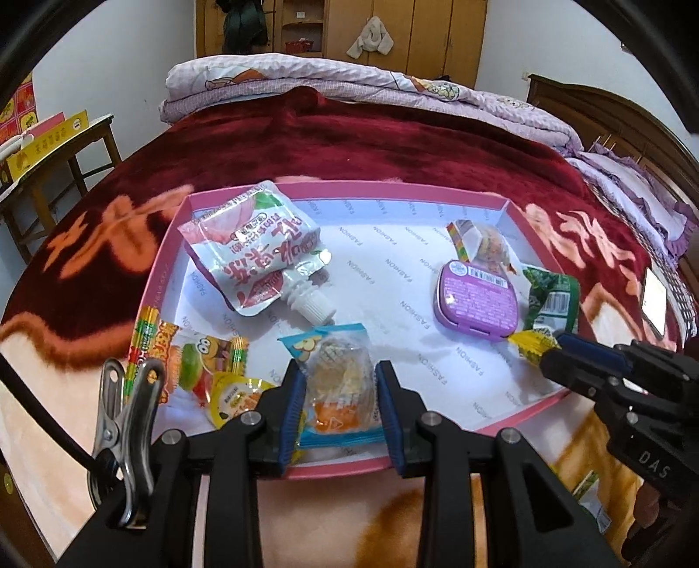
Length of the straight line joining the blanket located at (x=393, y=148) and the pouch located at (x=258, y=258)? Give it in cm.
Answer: ~33.8 cm
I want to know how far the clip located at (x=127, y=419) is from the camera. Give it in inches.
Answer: Maybe 2.1 in.
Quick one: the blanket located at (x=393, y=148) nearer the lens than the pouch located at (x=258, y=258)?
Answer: no
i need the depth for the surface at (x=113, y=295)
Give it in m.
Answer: Roughly 0.147 m from the viewpoint.
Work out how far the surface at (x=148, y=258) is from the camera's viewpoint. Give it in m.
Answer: 0.168 m from the camera.
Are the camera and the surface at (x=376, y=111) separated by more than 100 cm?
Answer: no
